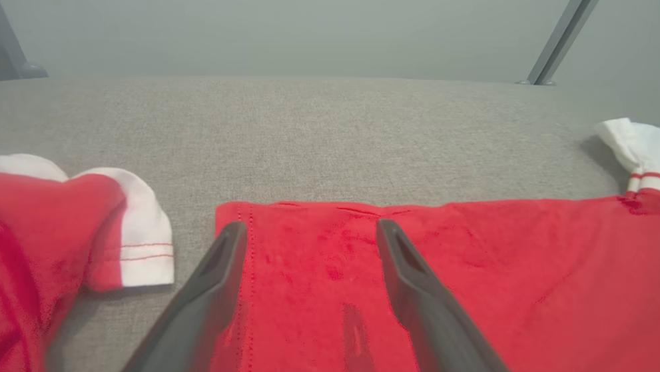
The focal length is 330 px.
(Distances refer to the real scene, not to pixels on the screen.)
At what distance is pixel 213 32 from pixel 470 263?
526 mm

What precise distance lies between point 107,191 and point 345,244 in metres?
0.108

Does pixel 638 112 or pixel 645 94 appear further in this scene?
pixel 645 94

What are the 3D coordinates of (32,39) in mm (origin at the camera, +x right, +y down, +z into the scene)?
(-459, -226, 469)

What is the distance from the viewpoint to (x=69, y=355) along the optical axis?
11.8cm

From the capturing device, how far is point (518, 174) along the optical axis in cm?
23.1

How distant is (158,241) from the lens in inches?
5.46

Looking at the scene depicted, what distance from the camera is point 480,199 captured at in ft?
0.675

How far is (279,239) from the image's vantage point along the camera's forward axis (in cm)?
16.1

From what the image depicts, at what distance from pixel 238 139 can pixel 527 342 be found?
197 mm

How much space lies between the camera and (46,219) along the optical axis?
0.109m

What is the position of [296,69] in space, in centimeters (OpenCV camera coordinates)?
(-6.3, -21.3, 59.9)

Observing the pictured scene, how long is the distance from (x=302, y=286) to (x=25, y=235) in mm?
104

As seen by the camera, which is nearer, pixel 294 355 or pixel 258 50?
pixel 294 355

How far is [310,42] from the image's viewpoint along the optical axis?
0.567 metres

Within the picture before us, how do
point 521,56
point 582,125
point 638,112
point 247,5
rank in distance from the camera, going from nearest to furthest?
point 582,125 → point 638,112 → point 247,5 → point 521,56

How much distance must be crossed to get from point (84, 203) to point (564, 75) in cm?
89.8

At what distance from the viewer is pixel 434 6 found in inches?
22.30

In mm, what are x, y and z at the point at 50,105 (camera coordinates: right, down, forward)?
(-217, -63, 240)

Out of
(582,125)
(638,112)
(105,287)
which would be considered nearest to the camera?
(105,287)

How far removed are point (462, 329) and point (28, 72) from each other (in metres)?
0.729

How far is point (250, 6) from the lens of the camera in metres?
0.505

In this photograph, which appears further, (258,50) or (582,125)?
(258,50)
